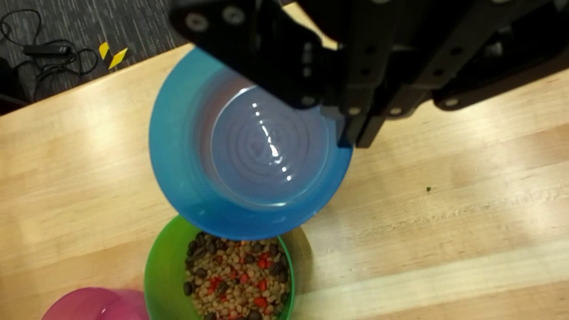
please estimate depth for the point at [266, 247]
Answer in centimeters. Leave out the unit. 36.9
